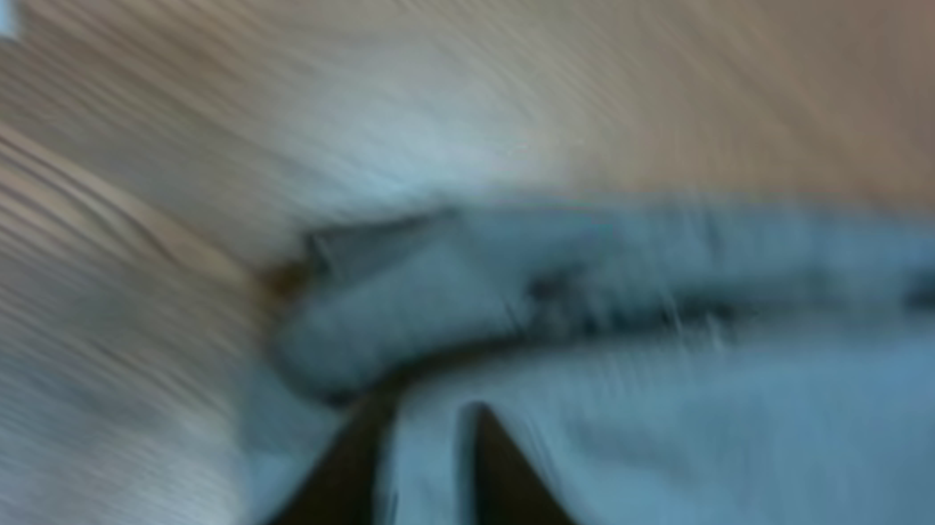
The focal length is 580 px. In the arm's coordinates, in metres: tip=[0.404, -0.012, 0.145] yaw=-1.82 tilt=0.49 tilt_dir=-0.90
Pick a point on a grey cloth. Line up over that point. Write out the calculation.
Grey cloth: pixel (738, 385)
Where the gripper would land: (313, 272)
Offset right in the image ≈ 0.227 m
Offset up in the image ≈ -0.070 m
Image right, in the arm's axes = (cos(yaw), sin(yaw)) = (cos(-1.82), sin(-1.82)) = (-0.247, -0.969)
Image up, in the arm's axes = (-sin(yaw), cos(yaw)) = (0.969, -0.247)
Move = offset right * image right + offset up * image up = 0.227 * (-0.247, -0.969) + (-0.070) * (0.969, -0.247) = (-0.124, -0.203) m
Target = tip + move = (0.404, -0.012) + (-0.124, -0.203) = (0.280, -0.215) m
Distance to move = sqrt((-0.124)^2 + (-0.203)^2) = 0.238 m
Already lined up (within 0.02 m)? 0.238 >= 0.02, so no
